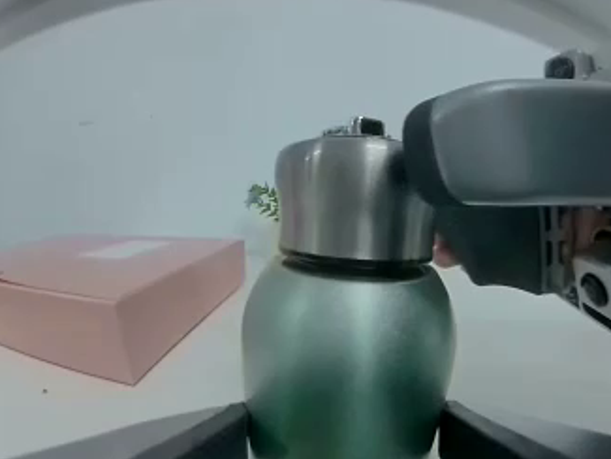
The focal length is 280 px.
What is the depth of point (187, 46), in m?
0.449
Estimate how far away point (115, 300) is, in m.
0.140
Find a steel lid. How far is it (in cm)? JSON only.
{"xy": [344, 196], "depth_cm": 6.2}
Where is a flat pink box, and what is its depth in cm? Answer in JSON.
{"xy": [98, 292], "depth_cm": 14.4}
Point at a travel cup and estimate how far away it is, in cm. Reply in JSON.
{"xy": [348, 373], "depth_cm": 6.2}
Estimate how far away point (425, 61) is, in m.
0.498
